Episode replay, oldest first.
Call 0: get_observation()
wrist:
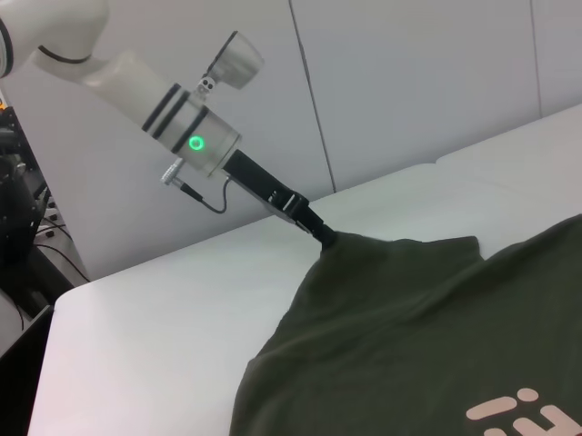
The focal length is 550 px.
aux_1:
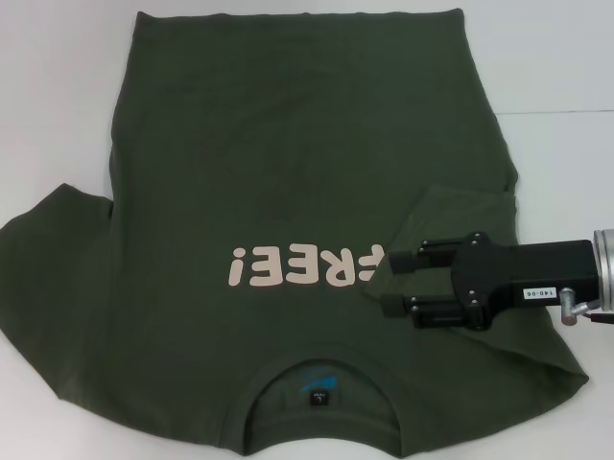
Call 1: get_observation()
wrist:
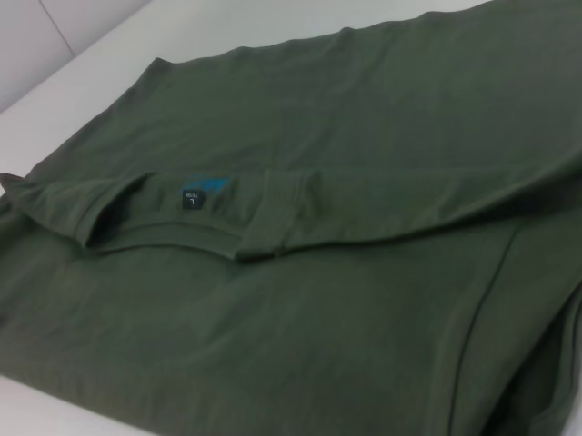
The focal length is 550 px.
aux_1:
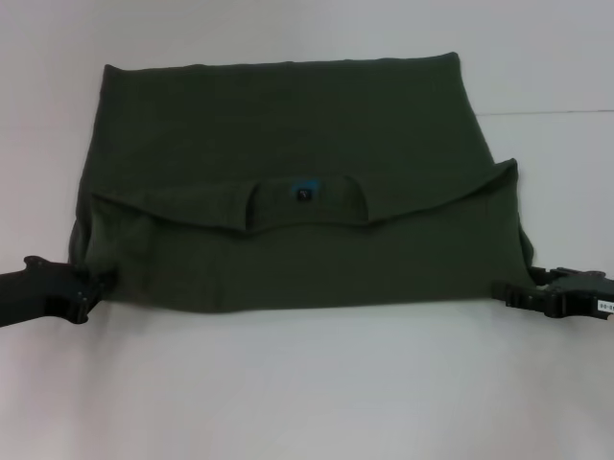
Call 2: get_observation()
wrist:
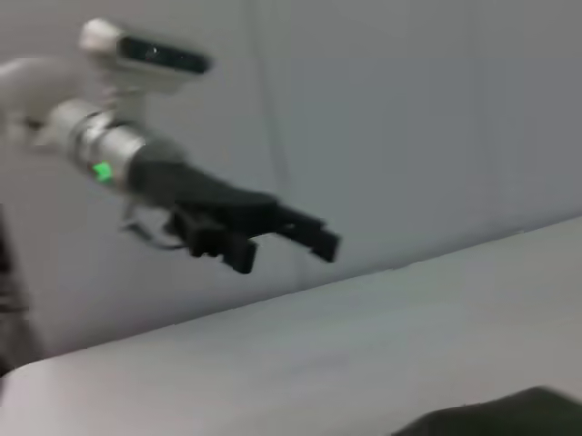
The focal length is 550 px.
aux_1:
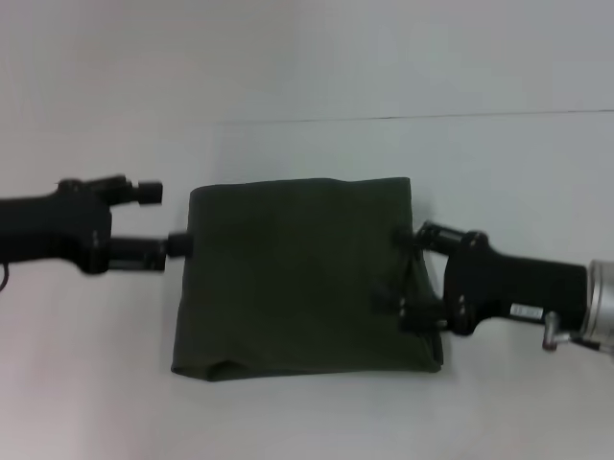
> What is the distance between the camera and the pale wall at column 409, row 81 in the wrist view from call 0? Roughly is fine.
The pale wall at column 409, row 81 in the wrist view from call 0 sits about 88 cm away.
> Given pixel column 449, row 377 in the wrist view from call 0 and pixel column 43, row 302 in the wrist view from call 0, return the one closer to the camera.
The closer one is pixel column 449, row 377 in the wrist view from call 0.
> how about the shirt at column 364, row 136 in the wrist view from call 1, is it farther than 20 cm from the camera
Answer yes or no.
Yes.
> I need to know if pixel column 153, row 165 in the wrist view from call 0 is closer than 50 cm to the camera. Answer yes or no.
No.
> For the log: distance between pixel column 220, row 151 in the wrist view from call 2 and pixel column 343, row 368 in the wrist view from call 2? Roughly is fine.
I'd say 39 cm.
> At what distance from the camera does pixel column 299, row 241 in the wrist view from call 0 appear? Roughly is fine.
Approximately 74 cm.
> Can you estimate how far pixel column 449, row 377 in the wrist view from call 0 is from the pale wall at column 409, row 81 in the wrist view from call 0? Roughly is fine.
About 57 cm, straight-line.
